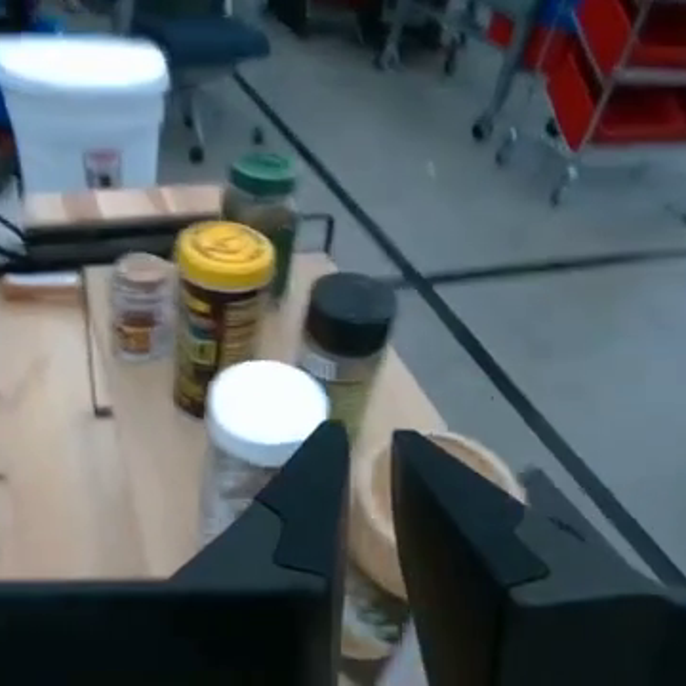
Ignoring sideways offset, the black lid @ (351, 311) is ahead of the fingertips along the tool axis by eighteen centimetres.
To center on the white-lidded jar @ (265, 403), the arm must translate left.
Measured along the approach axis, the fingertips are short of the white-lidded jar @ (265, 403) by twelve centimetres.
